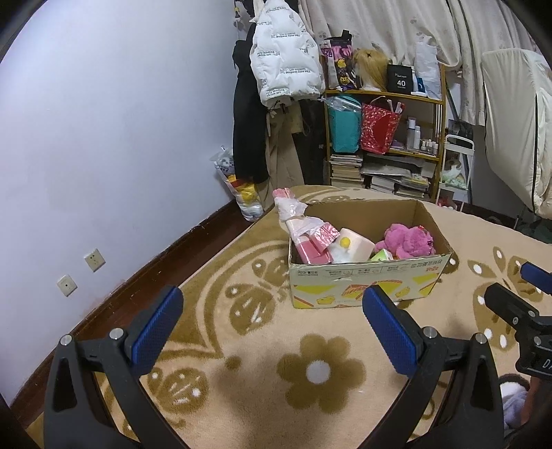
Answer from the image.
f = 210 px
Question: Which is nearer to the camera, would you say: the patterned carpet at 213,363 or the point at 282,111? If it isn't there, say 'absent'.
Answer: The patterned carpet at 213,363.

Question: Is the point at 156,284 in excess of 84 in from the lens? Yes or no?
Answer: No.

